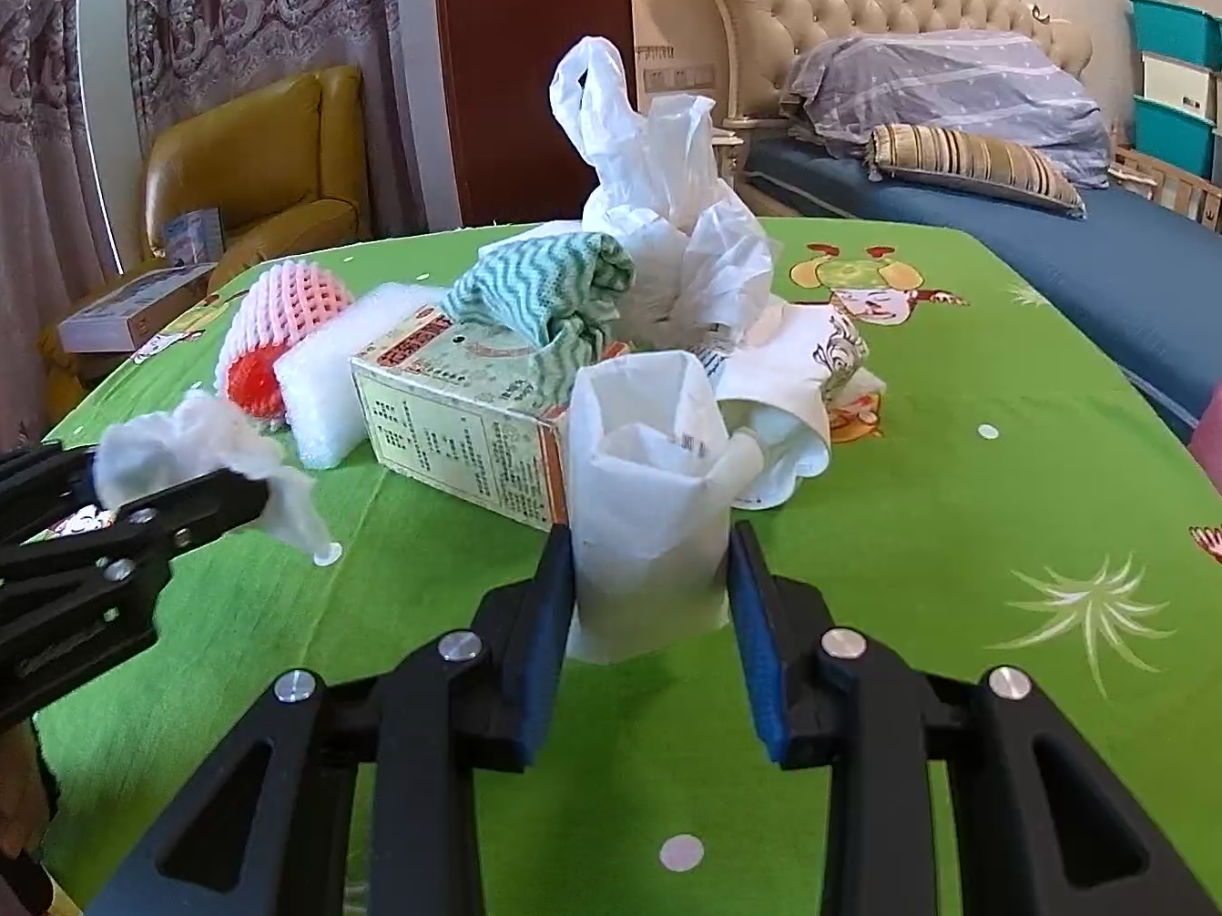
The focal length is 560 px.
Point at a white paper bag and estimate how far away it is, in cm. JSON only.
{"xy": [656, 471], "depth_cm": 9.2}
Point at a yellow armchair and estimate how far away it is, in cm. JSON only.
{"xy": [278, 158], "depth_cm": 123.2}
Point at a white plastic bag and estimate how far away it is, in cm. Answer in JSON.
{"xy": [702, 257], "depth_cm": 19.9}
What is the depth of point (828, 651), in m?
0.073
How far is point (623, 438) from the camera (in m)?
0.098
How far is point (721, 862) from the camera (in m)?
0.098
